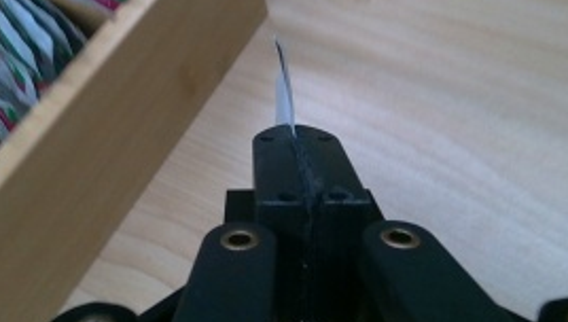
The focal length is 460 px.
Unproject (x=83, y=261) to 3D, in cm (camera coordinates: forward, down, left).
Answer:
(20.7, 4.6, 9.1)

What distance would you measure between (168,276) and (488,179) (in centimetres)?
14.5

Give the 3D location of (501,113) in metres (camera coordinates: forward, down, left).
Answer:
(0.216, -0.022, -0.099)

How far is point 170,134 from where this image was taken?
22.5cm

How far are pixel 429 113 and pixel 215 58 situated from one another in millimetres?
109

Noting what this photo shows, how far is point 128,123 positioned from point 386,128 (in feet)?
0.389

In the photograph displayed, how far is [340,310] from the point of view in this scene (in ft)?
0.274

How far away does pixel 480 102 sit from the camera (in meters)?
0.220

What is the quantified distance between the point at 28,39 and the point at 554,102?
0.739 feet

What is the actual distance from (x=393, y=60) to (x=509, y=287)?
0.382 feet

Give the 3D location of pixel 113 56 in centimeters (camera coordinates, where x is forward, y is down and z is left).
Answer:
(17.1, -4.0, 6.6)

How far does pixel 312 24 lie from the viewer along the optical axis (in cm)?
25.5

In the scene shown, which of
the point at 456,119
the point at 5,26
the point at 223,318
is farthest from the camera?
the point at 456,119

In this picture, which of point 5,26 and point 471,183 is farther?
point 471,183

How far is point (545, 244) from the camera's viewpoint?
7.46 inches

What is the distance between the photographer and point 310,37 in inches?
9.89

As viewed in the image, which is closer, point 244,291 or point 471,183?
point 244,291

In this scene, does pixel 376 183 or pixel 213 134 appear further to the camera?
pixel 213 134

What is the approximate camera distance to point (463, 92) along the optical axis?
223 millimetres

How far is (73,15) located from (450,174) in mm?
176

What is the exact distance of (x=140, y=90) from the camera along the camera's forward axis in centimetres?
19.3

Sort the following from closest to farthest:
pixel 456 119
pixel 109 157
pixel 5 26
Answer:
pixel 5 26 → pixel 109 157 → pixel 456 119

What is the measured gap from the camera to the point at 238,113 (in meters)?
0.237
